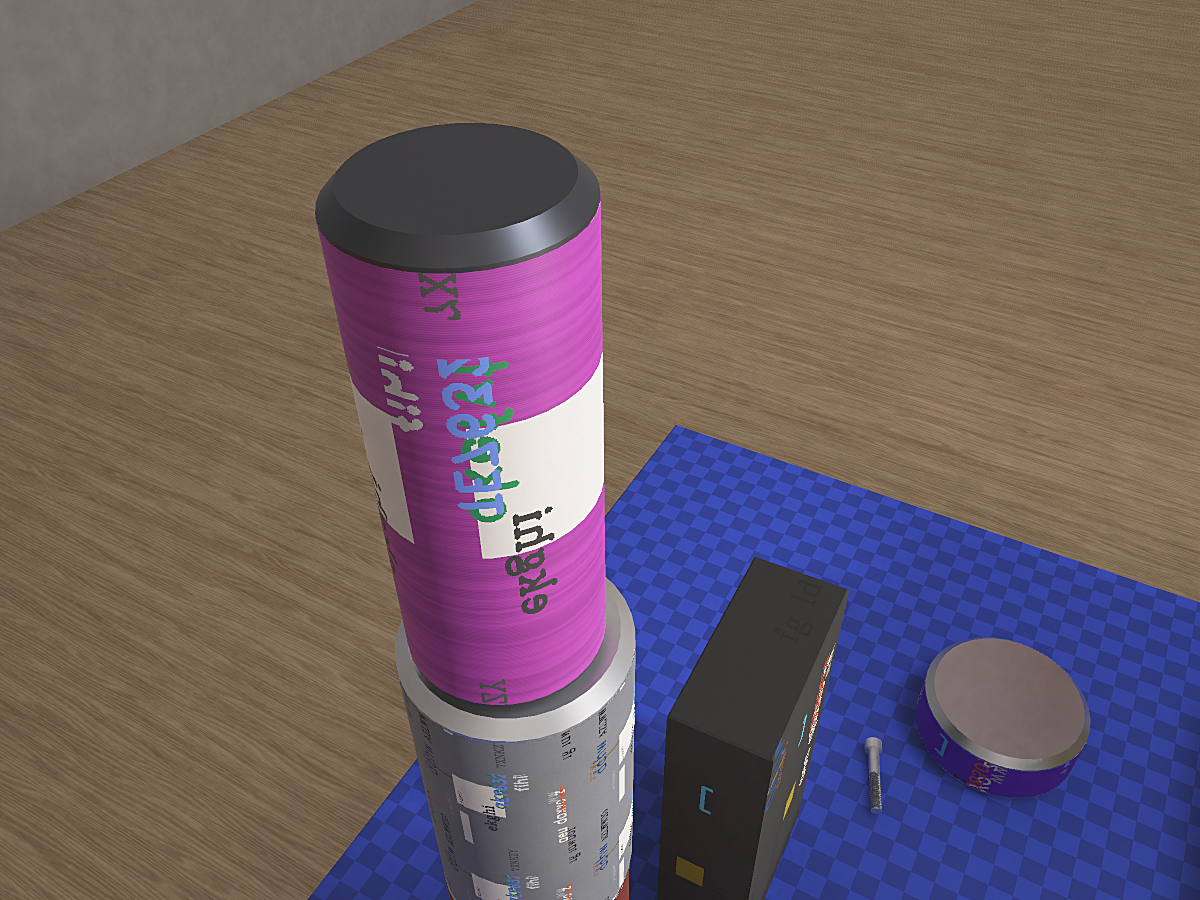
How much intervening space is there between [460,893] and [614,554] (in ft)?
1.174

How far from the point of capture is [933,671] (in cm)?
56.3

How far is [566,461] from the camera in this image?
21.1 centimetres

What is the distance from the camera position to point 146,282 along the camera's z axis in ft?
8.066

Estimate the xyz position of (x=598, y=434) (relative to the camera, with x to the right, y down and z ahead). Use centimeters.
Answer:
(0.0, -0.3, 22.1)

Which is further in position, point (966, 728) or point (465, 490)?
point (966, 728)

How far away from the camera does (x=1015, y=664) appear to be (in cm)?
56.5

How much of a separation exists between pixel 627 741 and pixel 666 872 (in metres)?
0.186

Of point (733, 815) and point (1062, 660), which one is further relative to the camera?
point (1062, 660)

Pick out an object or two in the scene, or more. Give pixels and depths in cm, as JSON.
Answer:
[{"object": "box", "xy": [746, 736], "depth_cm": 36.7}, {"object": "can", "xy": [1002, 717], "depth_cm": 54.0}]

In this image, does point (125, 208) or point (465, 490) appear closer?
point (465, 490)

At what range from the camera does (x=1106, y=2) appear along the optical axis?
3.864 meters

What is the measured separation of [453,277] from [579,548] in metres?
0.081

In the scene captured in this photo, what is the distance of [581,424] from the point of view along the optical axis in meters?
0.210

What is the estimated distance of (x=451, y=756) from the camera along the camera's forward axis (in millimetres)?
269

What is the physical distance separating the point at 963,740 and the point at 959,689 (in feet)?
0.101

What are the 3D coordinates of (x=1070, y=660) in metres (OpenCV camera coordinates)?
(0.280, 0.125, 0.609)

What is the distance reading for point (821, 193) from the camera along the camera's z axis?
2.755 metres
